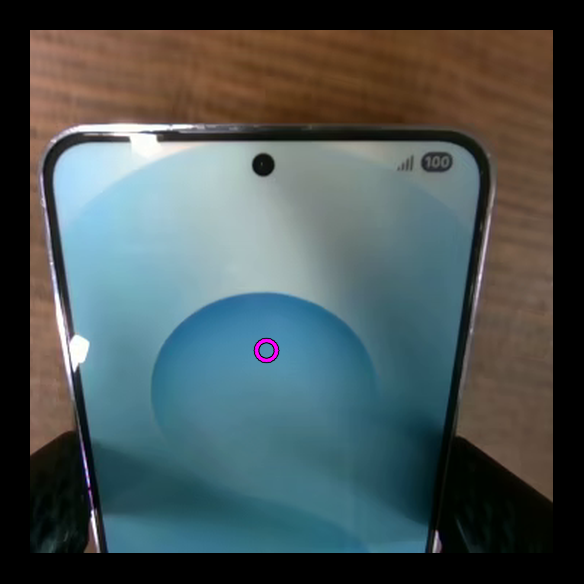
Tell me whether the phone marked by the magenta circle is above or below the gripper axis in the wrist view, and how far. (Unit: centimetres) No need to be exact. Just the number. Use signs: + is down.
-3
